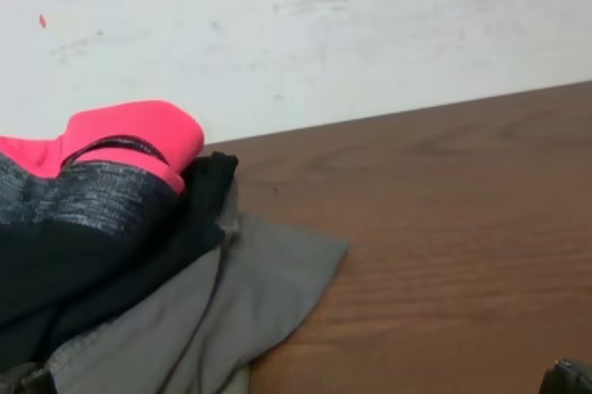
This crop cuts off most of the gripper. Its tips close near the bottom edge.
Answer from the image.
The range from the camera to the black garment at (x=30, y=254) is twenty-three centimetres.
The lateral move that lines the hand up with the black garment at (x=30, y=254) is twelve centimetres to the left.
